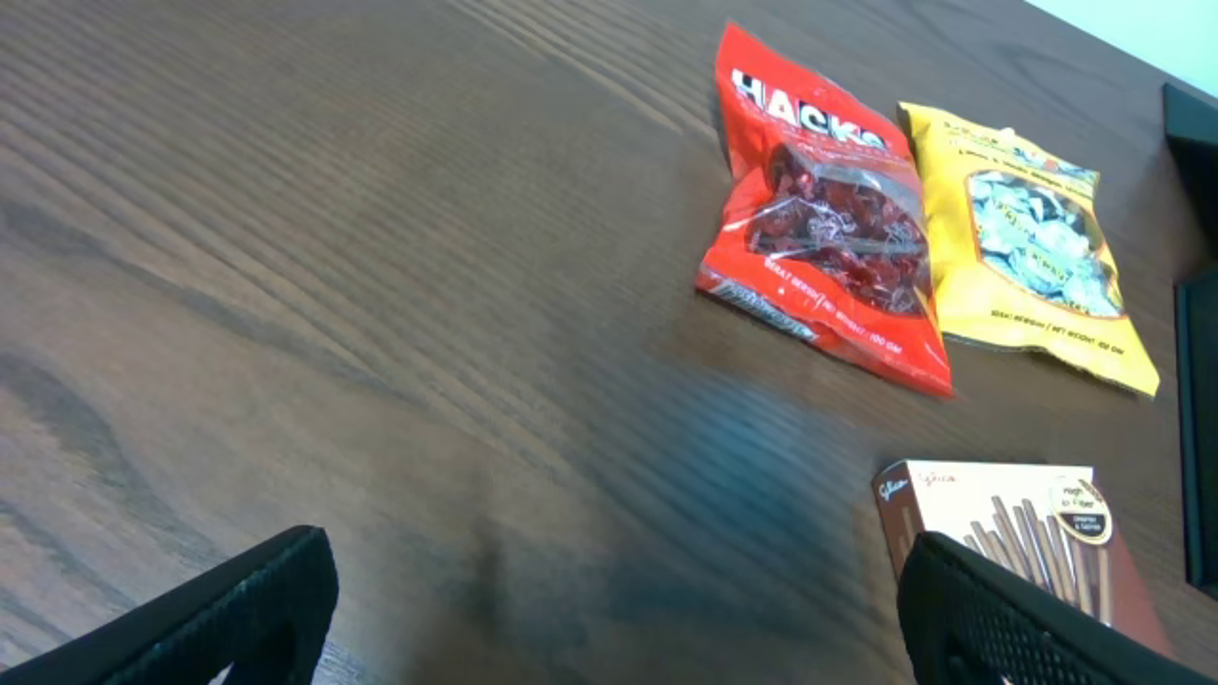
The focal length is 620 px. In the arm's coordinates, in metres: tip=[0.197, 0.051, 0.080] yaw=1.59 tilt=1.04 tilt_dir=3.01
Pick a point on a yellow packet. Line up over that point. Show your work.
Yellow packet: pixel (1021, 257)
Spot straight below the gripper: (528, 635)
Offset right in the picture ~ 0.199 m
Offset up in the picture ~ 0.152 m
Picture right, in the arm's axes = (cos(yaw), sin(yaw)) = (cos(1.59), sin(1.59)) = (-0.019, 1.000)
Picture up, in the arm's axes = (-sin(yaw), cos(yaw)) = (-1.000, -0.019)
Move = offset right * picture right + offset up * picture up = 0.199 * (-0.019, 1.000) + 0.152 * (-1.000, -0.019) = (-0.156, 0.196) m
Goal = tip + move = (0.197, 0.051) + (-0.156, 0.196) = (0.041, 0.247) m
Length of the move = sqrt((-0.156)**2 + 0.196**2) = 0.251 m
Lined up to begin with (within 0.02 m)? 0.251 >= 0.02, so no
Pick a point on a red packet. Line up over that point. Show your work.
Red packet: pixel (819, 255)
Spot straight below the gripper: (528, 635)
Offset right in the picture ~ 0.092 m
Offset up in the picture ~ 0.126 m
Picture right, in the arm's axes = (cos(yaw), sin(yaw)) = (cos(1.59), sin(1.59)) = (-0.019, 1.000)
Picture up, in the arm's axes = (-sin(yaw), cos(yaw)) = (-1.000, -0.019)
Move = offset right * picture right + offset up * picture up = 0.092 * (-0.019, 1.000) + 0.126 * (-1.000, -0.019) = (-0.128, 0.090) m
Goal = tip + move = (0.197, 0.051) + (-0.128, 0.090) = (0.069, 0.141) m
Length of the move = sqrt((-0.128)**2 + 0.090**2) = 0.156 m
Lined up to begin with (within 0.02 m)? 0.156 >= 0.02, so no
